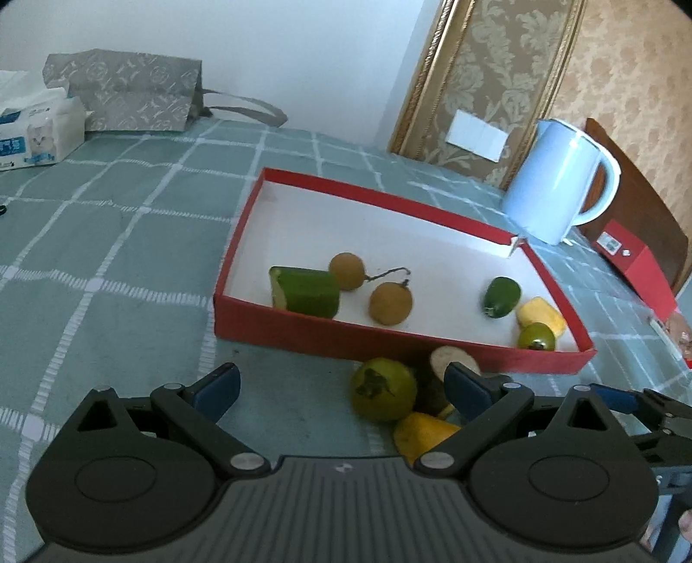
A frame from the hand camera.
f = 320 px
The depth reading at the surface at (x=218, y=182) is 13 inches.
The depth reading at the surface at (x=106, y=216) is 9 inches.
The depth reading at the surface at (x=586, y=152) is 17 inches.
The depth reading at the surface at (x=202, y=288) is 8 inches.
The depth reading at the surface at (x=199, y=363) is 6 inches.
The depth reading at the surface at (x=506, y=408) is 3 inches.
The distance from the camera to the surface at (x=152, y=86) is 14 inches.
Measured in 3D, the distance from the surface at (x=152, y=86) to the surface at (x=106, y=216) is 11 inches.
